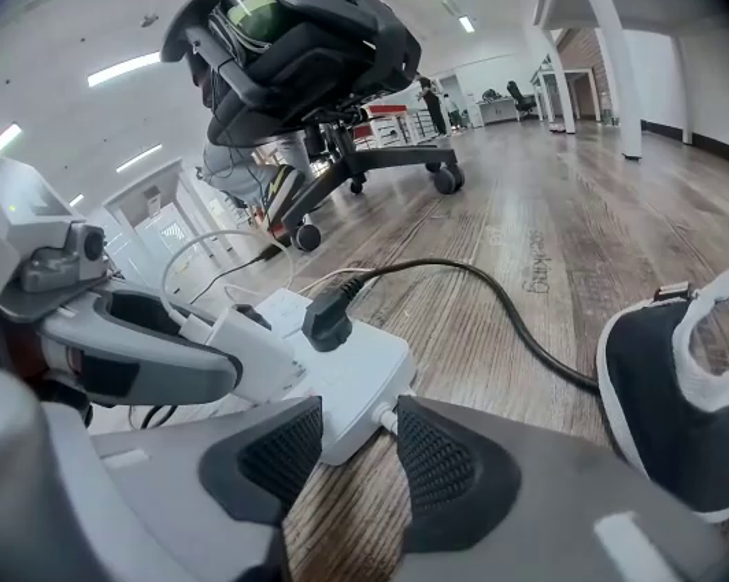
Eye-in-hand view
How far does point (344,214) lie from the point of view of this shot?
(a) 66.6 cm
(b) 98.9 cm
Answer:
a
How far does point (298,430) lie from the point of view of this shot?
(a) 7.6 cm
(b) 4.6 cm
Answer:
a
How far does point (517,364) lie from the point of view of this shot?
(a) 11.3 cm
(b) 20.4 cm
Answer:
a
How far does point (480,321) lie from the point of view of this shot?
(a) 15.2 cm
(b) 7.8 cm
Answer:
a
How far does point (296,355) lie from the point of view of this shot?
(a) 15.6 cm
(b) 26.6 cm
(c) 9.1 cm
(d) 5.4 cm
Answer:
a
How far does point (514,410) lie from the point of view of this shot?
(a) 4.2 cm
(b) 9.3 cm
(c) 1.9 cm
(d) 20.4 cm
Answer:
b
